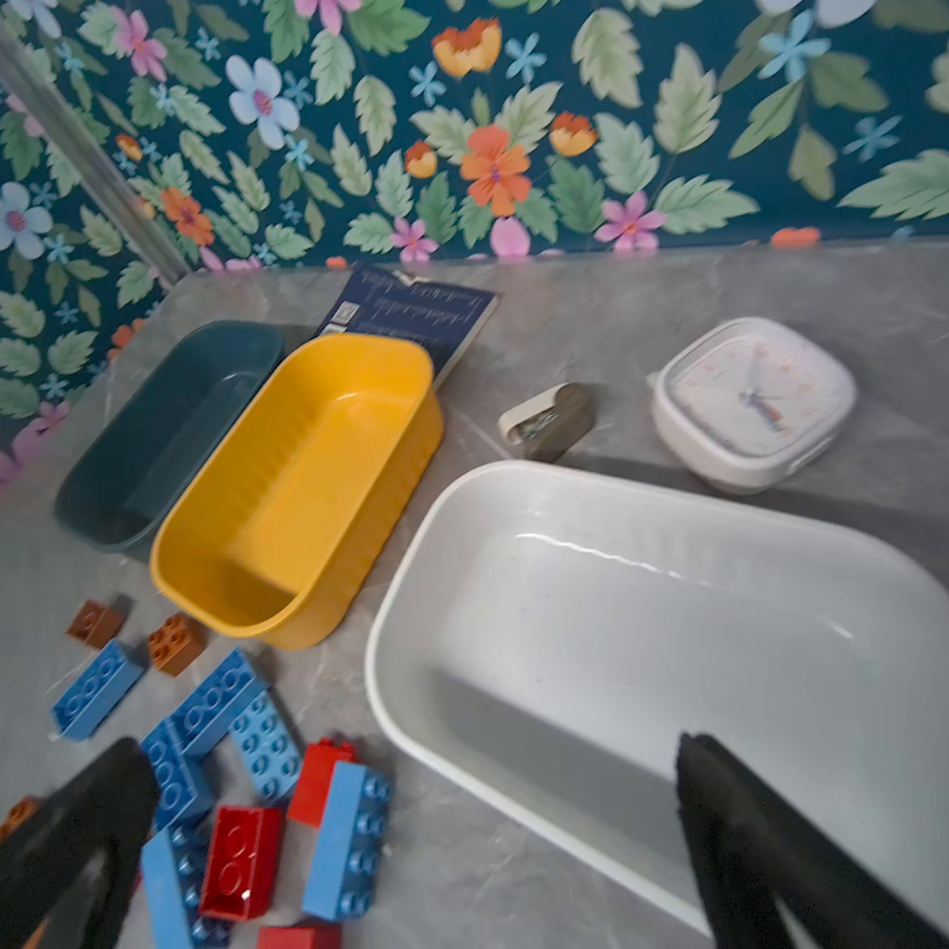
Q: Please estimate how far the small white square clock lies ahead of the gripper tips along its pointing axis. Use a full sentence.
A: Projected onto the approach axis, the distance from the fingertips to the small white square clock comes to 25cm.
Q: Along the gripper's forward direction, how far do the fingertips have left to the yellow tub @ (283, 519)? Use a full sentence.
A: Ignoring sideways offset, the yellow tub is ahead of the fingertips along the gripper's axis by 33cm.
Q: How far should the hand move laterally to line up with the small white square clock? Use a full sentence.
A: To line the gripper up with the small white square clock, it needs to move 21cm to the right.
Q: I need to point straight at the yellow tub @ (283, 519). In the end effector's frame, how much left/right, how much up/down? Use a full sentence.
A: To center the yellow tub @ (283, 519) on the tool axis, the gripper moves 10cm to the left and 16cm down.
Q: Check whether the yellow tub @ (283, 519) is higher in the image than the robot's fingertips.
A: Yes.
